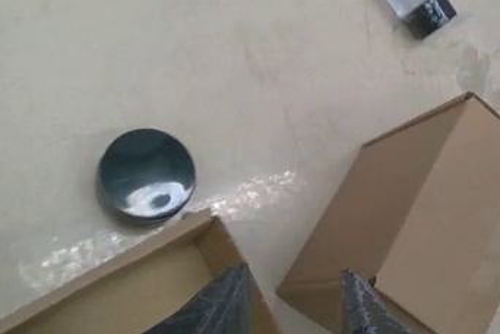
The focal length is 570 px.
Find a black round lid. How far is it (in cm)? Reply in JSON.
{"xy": [146, 176], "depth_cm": 27.0}
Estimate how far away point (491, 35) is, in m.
0.431
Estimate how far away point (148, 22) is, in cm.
31.9
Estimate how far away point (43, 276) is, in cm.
27.3
